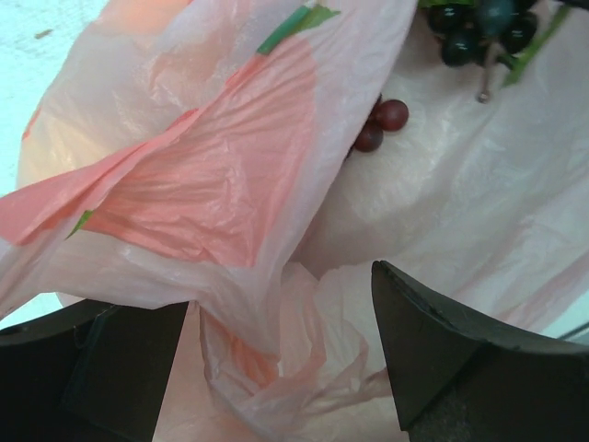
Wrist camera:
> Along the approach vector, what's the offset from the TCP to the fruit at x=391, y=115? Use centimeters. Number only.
10.7
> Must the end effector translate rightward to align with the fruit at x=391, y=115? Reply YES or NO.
YES.
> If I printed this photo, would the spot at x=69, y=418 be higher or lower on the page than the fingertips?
Lower.
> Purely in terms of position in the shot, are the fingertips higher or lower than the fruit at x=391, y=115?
Lower.
